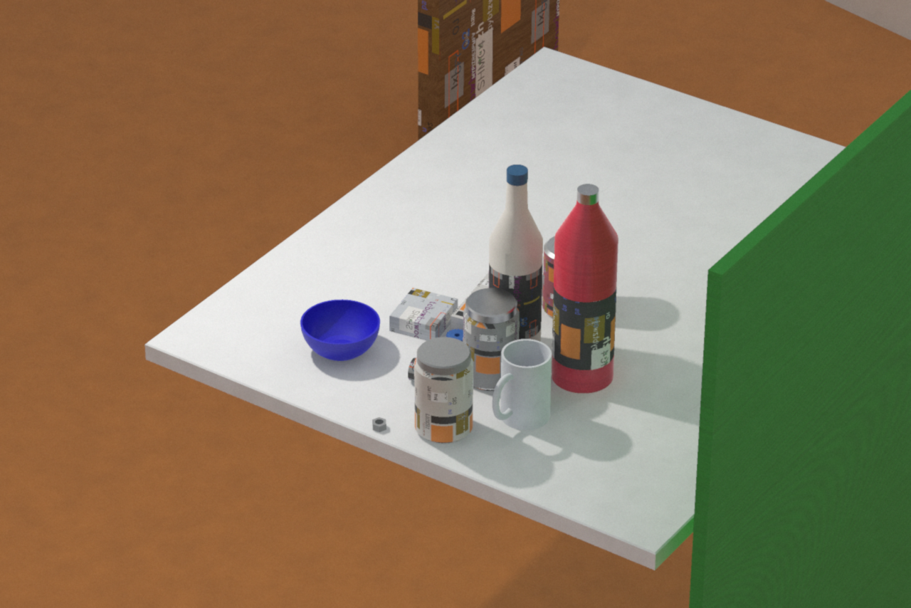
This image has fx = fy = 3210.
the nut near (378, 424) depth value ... 4.45 metres
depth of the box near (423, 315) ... 4.64 metres
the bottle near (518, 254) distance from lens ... 4.49 metres
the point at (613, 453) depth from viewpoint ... 4.41 metres
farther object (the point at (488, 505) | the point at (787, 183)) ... the point at (488, 505)
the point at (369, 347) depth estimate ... 4.58 metres
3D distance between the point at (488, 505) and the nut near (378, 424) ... 1.39 metres
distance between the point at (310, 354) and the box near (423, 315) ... 0.17 metres
